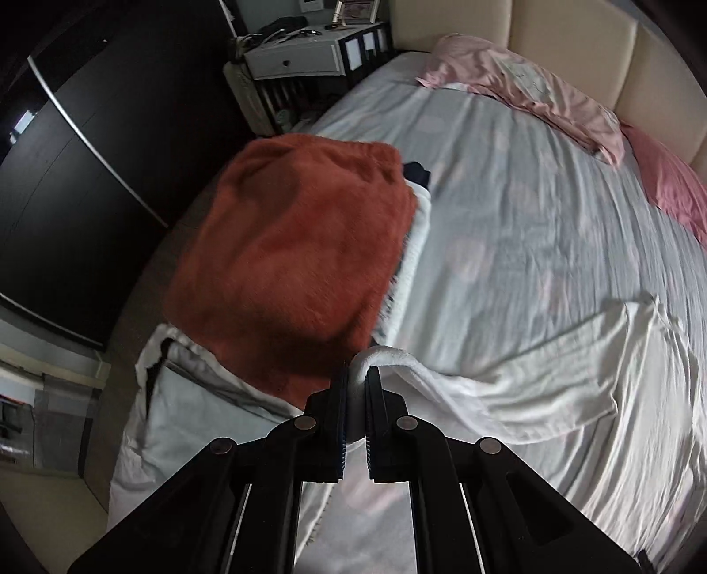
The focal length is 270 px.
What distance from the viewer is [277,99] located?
101.4cm

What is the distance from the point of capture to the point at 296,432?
2.80 inches

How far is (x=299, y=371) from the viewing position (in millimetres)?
224

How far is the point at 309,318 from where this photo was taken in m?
0.224

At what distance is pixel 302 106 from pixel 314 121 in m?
0.180

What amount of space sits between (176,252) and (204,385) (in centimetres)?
112.4

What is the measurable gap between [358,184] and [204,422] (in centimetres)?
30.1

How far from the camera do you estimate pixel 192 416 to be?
0.792 feet

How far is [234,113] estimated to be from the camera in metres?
1.111

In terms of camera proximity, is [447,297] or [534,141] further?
[534,141]

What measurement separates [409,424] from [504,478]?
0.034 m

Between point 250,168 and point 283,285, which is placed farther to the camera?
point 250,168

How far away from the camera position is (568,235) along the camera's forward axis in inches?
14.02

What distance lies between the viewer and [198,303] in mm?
251

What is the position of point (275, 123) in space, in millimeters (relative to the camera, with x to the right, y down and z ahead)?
(-384, -858, 1099)

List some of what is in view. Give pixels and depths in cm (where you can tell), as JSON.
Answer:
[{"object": "dark scrap", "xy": [418, 172], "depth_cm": 38.7}, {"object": "rust-orange fleece", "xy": [300, 247], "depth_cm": 23.7}, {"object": "dark wardrobe", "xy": [89, 176]}, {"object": "padded cream headboard", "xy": [574, 39]}, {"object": "bed", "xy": [507, 230], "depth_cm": 37.6}, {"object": "grey bedside cabinet", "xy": [291, 58]}]

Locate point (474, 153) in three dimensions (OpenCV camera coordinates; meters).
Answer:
(0.241, -0.287, 0.447)

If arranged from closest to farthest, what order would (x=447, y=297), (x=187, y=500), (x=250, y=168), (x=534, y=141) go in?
1. (x=187, y=500)
2. (x=250, y=168)
3. (x=447, y=297)
4. (x=534, y=141)
